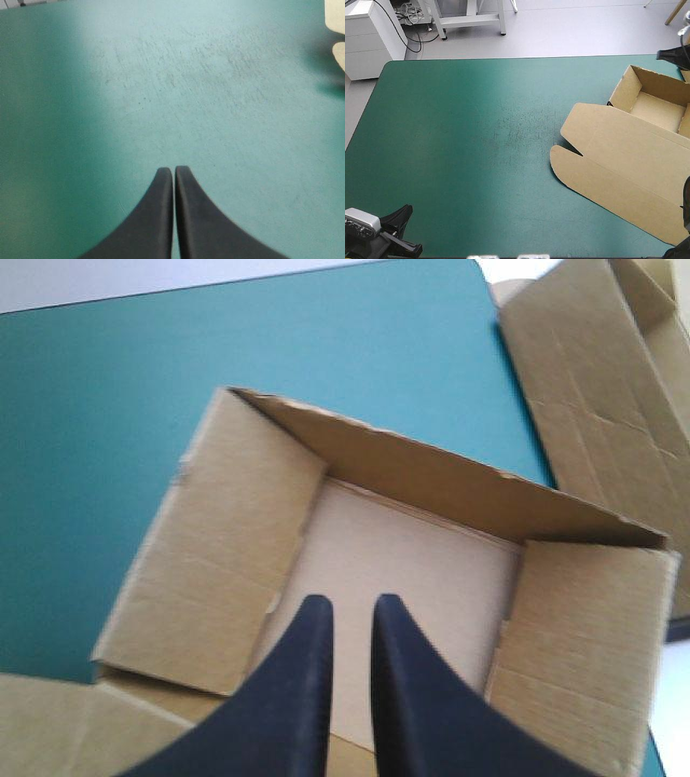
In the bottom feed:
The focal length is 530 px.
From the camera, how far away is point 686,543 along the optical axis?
1.070ft

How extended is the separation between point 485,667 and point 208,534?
217 millimetres

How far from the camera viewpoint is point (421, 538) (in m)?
0.412

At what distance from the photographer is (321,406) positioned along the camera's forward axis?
45.5 cm

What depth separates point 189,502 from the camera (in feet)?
0.984

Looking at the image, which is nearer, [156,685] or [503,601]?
[156,685]

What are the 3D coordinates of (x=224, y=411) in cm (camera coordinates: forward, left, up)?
(31.6, 7.1, 4.8)

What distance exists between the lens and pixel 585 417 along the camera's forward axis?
1.284 ft

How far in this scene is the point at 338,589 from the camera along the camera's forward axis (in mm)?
397

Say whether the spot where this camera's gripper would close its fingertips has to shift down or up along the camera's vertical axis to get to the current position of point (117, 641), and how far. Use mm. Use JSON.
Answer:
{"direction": "down", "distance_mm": 43}

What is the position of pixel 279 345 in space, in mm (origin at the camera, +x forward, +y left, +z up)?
(474, 57, 130)

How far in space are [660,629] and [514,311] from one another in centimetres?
28.0

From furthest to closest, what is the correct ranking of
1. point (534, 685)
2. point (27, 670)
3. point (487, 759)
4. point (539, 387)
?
point (539, 387), point (27, 670), point (534, 685), point (487, 759)

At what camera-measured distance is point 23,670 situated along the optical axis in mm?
384

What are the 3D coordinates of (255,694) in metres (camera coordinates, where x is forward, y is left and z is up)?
(0.079, 0.013, -0.030)

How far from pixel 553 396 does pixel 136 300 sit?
1.219 feet

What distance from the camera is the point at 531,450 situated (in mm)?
442

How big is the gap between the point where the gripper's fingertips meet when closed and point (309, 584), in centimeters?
27.8

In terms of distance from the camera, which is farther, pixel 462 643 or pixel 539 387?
pixel 539 387

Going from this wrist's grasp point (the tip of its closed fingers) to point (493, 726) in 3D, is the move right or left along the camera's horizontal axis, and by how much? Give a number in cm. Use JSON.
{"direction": "right", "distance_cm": 1.8}

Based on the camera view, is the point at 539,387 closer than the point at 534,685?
No

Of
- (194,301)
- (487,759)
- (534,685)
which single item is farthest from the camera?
(194,301)

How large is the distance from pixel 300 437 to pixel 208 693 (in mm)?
173

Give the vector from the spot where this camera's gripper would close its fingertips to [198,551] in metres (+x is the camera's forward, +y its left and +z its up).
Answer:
(0.185, 0.085, -0.002)

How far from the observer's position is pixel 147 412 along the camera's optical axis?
1.483 ft

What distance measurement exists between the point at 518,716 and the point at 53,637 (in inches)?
12.89

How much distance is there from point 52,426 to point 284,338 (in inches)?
8.21
